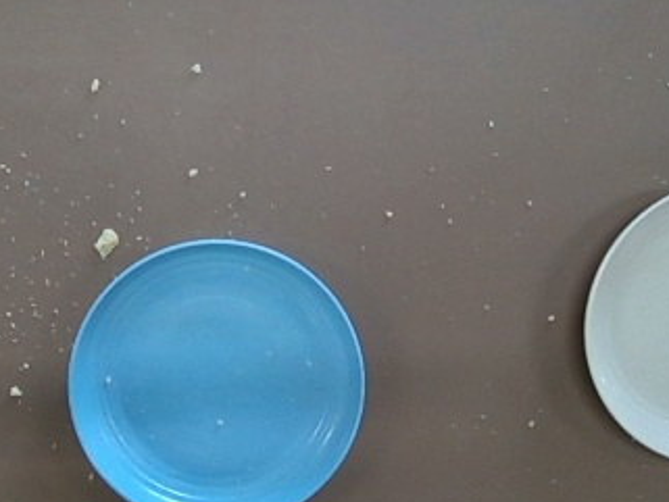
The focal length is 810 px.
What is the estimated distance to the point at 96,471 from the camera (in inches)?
21.32

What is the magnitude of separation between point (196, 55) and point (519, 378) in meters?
0.32

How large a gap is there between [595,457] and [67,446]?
0.37 metres

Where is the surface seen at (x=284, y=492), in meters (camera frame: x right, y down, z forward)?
(-0.035, 0.166, 0.548)

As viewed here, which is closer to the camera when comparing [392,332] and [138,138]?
[138,138]

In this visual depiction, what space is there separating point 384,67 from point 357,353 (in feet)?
0.63

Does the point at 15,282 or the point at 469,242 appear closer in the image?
the point at 15,282

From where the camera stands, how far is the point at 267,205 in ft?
1.81

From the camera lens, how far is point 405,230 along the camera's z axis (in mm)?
568

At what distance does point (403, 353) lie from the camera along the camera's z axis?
573 millimetres

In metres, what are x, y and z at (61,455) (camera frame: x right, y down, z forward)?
(-0.190, 0.143, 0.540)

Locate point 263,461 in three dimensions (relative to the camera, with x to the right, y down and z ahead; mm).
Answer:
(-50, 146, 554)

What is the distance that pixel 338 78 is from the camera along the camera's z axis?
0.56m

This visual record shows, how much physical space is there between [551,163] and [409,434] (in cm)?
21.1

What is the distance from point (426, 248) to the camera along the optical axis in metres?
0.57

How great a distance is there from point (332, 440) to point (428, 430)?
0.07 metres

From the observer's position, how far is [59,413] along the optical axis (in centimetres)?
53.8

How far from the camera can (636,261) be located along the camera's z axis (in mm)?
584

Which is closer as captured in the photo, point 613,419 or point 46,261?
point 46,261

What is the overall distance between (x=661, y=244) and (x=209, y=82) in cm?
32.7

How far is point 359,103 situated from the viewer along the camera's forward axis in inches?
21.97
